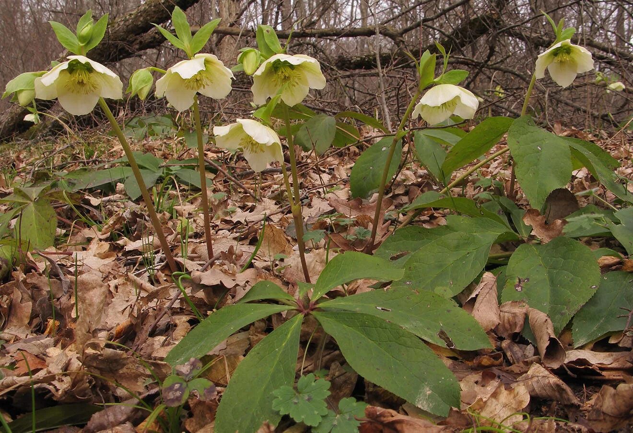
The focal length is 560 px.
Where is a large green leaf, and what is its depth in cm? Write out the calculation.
Pixel: (417, 315)
Opposite edges: (320, 304), (487, 336)
Size in pixels = sqrt((487 - 320)**2 + (336 - 304)**2) = 170 px
Physical size ~ 10.0 cm
Distance from the camera = focal length * physical size / size in pixels = 560 * 10.0 / 170 = 32.9 cm
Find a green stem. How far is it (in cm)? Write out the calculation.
Pixel: (296, 194)
Opposite edges: (284, 104), (306, 282)
Size in pixels = sqrt((306 - 284)**2 + (282 - 104)**2) = 179 px
Physical size ~ 12.6 cm
Distance from the camera = focal length * physical size / size in pixels = 560 * 12.6 / 179 = 39.4 cm
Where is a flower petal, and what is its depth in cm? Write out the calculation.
Pixel: (259, 131)
Opposite edges: (237, 119), (280, 142)
Size in pixels = sqrt((280 - 237)**2 + (142 - 119)**2) = 49 px
Physical size ~ 3.2 cm
Distance from the camera = focal length * physical size / size in pixels = 560 * 3.2 / 49 = 36.6 cm
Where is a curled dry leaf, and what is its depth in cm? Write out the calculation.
Pixel: (502, 405)
Opposite edges: (479, 414), (529, 395)
Size in pixels = sqrt((529 - 479)**2 + (414 - 395)**2) = 53 px
Physical size ~ 3.0 cm
Distance from the camera = focal length * physical size / size in pixels = 560 * 3.0 / 53 = 31.7 cm
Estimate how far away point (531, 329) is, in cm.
36.0
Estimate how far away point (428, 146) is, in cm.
49.6
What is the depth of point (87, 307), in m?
0.411
